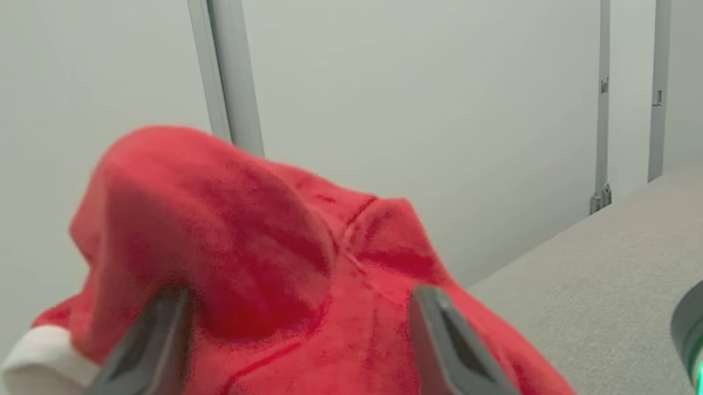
Is pixel (606,332) farther from the camera than pixel (611,106), or is it the other way around?

Pixel (611,106).

Camera-to-pixel (691,126) range?

129.1 centimeters.

Looking at this photo, what's the depth of pixel (701,25)?

123.1 centimeters.

depth from camera for pixel (27,65)

56.4 centimeters.

How far back from pixel (314,366) is pixel (663,223) along the optical axis?

67.2 centimeters.

I'd like to know the distance between pixel (314,366) and pixel (606,332).

49.0 centimeters.

How much is the distance from pixel (27,65) to pixel (701,25)?

125.0 centimeters.

